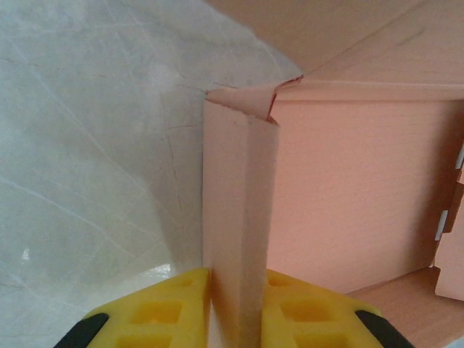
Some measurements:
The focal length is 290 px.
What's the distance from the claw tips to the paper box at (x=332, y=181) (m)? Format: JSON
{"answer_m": 0.059}

